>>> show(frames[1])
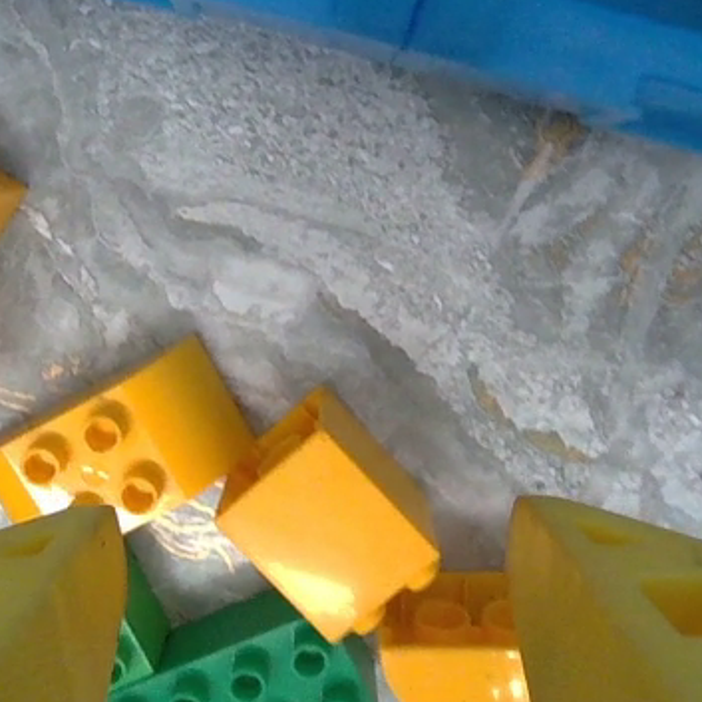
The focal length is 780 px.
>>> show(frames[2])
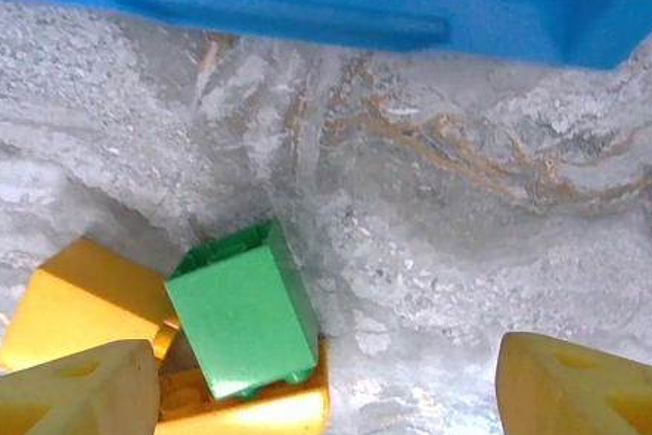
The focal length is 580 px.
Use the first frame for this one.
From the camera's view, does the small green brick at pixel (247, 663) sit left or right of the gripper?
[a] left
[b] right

a

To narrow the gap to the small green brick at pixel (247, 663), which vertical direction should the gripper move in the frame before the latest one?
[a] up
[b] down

b

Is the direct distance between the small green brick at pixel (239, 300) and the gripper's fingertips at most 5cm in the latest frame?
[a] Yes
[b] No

b

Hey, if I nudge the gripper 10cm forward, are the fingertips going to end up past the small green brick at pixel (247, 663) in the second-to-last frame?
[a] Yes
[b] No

a

